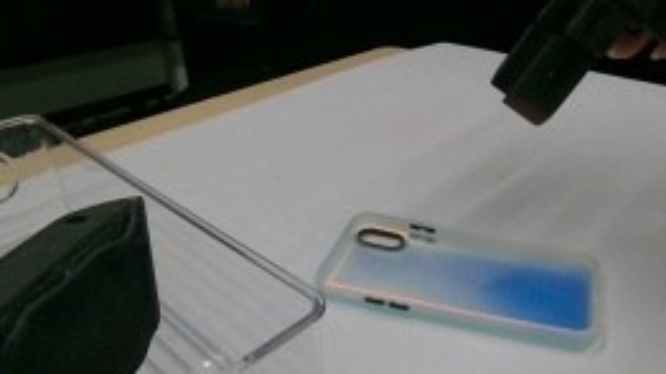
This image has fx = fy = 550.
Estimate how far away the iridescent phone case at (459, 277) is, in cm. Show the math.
Actual span ≈ 15.2 cm
Opposite edges: (332, 253), (599, 305)
Span in the image = √((599 − 332)² + (305 − 253)²) = 272 px
Distance = focal length × actual span ÷ span in the image = 550 × 15.2 ÷ 272 = 30.7 cm
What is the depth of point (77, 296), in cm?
7.4
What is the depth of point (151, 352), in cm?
25.8
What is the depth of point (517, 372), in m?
0.253
